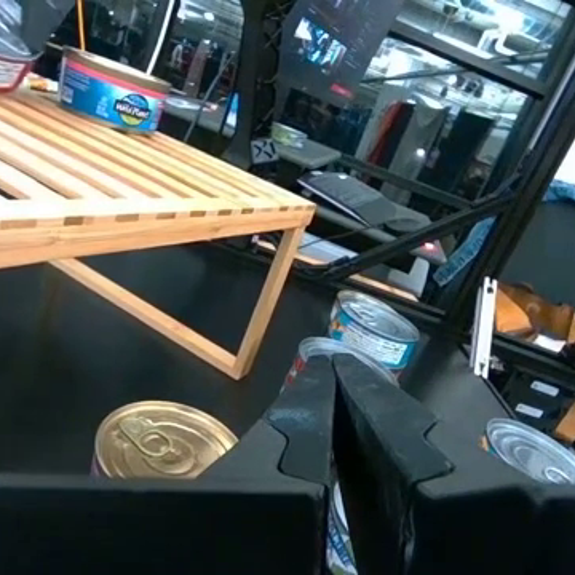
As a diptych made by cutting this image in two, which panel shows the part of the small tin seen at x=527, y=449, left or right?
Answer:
right
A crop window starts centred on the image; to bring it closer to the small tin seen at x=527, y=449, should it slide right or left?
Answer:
right
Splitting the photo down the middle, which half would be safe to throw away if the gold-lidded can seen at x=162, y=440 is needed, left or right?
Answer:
right
